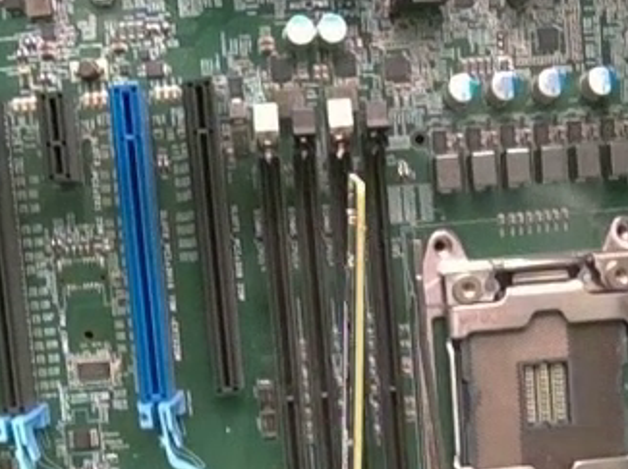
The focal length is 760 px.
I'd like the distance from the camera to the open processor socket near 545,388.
Approximately 9.1 inches.
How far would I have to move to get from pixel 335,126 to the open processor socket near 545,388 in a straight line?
Close to 4.1 inches.
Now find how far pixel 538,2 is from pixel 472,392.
About 4.7 inches apart.
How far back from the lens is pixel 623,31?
Somewhere near 9.2 inches.
